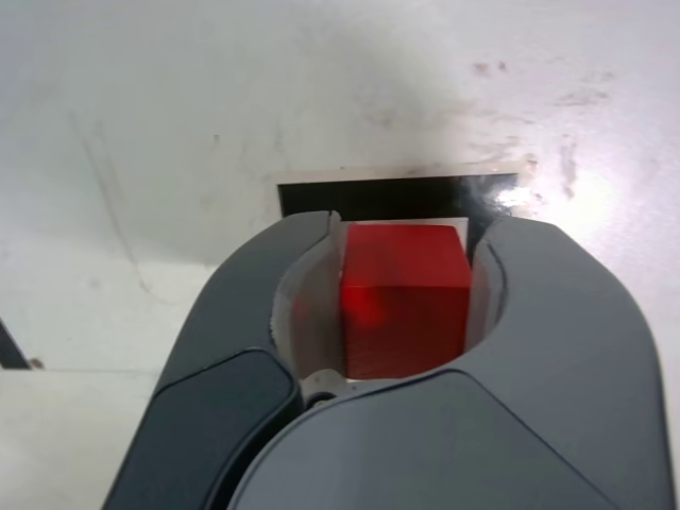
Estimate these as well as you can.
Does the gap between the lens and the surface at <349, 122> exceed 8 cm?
yes

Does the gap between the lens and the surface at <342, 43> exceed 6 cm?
yes

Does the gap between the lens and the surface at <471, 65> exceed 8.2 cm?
yes

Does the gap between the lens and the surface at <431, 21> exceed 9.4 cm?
yes

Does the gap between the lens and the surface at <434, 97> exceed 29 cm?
no

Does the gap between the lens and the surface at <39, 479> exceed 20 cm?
yes

